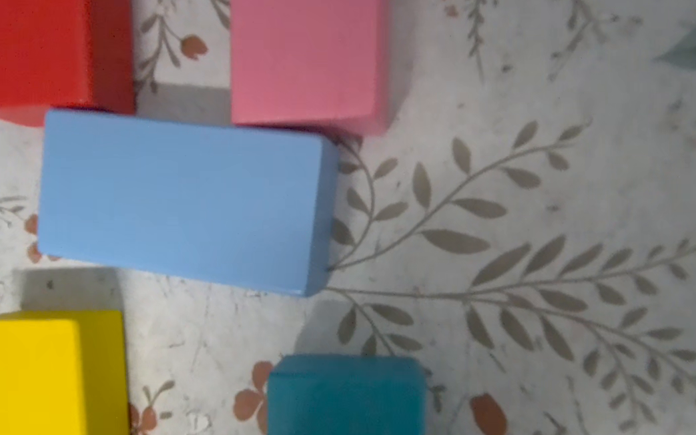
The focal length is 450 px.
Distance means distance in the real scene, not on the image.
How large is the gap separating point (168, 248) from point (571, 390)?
8.5 cm

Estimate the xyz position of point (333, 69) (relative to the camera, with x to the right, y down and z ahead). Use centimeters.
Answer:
(-0.3, -2.4, 8.5)

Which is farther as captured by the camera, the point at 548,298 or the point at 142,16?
the point at 142,16

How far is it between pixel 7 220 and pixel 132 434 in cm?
6.0

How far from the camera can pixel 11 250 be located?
11.4cm

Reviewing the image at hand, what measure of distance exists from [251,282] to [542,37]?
72mm

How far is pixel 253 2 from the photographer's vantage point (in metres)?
0.09

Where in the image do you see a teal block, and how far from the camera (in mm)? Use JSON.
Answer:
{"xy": [342, 427], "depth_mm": 79}

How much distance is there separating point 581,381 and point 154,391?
0.10 meters

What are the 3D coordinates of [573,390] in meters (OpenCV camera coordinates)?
(0.045, 0.033, 0.087)

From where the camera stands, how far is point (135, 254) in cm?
9.1

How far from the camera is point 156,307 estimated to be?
10.6 cm

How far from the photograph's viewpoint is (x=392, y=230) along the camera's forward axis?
9.6 cm

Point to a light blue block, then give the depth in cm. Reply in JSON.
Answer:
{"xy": [180, 201], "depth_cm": 8.9}

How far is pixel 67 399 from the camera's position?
93 millimetres

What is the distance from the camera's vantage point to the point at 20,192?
11.5cm

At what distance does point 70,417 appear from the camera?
0.304ft
